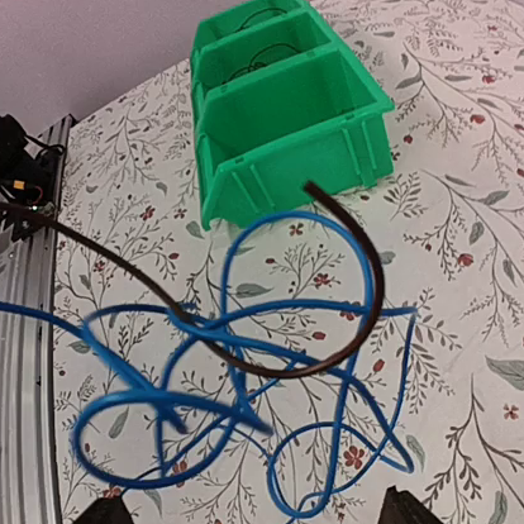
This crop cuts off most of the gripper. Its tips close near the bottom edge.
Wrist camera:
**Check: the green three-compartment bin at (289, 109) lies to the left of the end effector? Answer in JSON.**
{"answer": false}

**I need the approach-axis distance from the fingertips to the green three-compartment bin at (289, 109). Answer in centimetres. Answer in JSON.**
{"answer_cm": 37.1}

